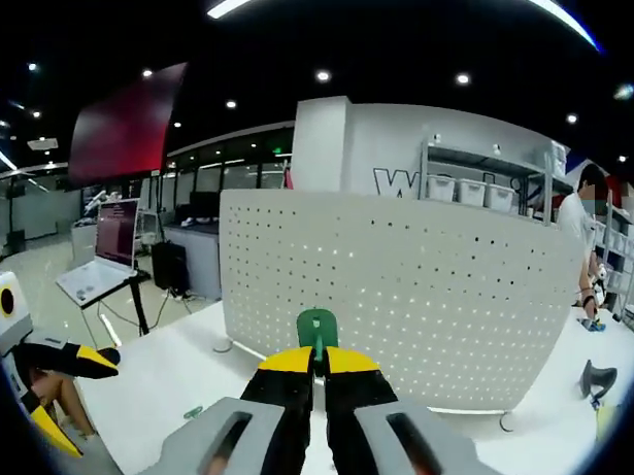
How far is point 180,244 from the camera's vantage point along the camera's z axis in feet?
7.33

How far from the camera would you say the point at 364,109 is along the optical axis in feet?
8.46

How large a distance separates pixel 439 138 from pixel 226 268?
216.2 cm

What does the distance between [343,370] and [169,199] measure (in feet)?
19.28

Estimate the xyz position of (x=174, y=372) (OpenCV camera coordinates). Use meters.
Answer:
(-0.307, 0.284, 0.325)

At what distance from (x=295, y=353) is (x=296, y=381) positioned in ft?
0.08

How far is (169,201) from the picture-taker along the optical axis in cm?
452.0

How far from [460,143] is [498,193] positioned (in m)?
0.96

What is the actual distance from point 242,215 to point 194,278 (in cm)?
225.1

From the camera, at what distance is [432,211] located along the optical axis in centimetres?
26.3

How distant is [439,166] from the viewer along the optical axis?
2256 millimetres

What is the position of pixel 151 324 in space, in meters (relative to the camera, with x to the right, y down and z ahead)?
(-1.529, 0.772, 1.451)

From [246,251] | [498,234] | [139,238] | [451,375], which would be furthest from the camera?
[139,238]

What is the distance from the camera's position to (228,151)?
4022 mm

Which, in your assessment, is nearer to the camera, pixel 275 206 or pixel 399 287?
pixel 399 287

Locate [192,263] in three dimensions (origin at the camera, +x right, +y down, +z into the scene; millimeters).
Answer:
(-1422, 280, 2185)

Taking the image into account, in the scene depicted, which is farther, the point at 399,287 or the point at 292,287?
the point at 292,287

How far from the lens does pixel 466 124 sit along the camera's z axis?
205.0cm

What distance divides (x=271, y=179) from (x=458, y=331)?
12.278ft

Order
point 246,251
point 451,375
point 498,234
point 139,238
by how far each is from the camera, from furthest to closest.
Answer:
point 139,238 > point 246,251 > point 451,375 > point 498,234

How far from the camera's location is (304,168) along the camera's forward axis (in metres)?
2.70

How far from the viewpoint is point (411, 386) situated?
11.61 inches

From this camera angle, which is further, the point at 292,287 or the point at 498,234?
the point at 292,287
